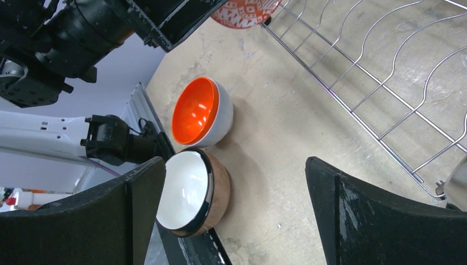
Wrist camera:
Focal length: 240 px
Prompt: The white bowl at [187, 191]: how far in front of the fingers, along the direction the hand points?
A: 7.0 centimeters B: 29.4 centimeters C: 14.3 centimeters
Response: A

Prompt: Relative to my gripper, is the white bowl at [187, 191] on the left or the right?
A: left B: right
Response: A

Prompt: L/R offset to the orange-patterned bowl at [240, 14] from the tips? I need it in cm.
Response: 0.5 centimeters right.

